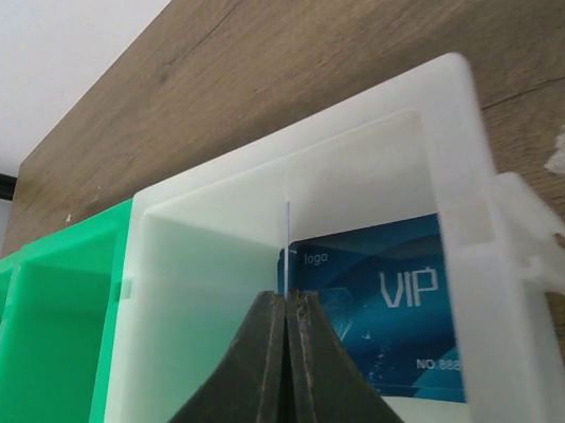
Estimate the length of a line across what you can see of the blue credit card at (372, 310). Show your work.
True size ≈ 5.7 cm
Edge pixels: (360, 229), (385, 394)
Apparent size = √((385 - 360)² + (394 - 229)²) = 167 px
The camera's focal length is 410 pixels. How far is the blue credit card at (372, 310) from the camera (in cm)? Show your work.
Depth = focal length × true size / apparent size = 410 × 5.7 / 167 = 14.0 cm
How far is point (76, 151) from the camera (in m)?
0.455
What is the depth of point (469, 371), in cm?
7.0
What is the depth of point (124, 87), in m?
0.413
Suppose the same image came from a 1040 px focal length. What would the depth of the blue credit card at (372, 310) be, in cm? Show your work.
Depth = focal length × true size / apparent size = 1040 × 5.7 / 167 = 35.5 cm
